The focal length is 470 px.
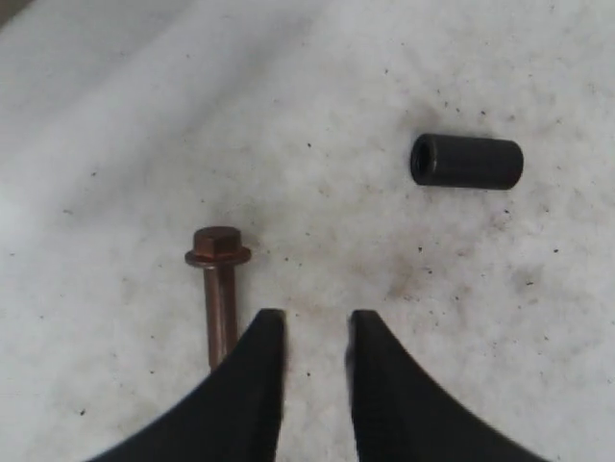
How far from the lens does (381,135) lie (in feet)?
0.544

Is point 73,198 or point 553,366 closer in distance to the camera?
point 73,198

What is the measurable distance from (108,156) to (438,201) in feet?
0.371

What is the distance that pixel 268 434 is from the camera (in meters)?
0.090

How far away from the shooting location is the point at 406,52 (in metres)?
0.165

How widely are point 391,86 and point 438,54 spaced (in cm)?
2.1

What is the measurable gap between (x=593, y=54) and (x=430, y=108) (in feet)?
0.227

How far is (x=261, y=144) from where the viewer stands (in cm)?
15.7

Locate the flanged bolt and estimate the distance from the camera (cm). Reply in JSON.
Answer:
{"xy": [219, 290], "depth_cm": 14.8}

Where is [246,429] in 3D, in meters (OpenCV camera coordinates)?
(-0.009, 0.031, 0.068)

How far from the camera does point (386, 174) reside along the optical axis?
0.168 meters

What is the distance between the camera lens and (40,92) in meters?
0.141

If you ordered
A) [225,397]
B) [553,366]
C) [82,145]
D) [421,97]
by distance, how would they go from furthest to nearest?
[553,366] > [421,97] > [82,145] > [225,397]

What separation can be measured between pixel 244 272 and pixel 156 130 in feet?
0.177

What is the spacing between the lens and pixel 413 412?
0.073 m

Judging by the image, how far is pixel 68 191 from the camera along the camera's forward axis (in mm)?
145

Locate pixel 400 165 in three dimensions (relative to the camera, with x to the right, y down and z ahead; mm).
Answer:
(33, -16, 168)

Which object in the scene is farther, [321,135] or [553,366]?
[553,366]
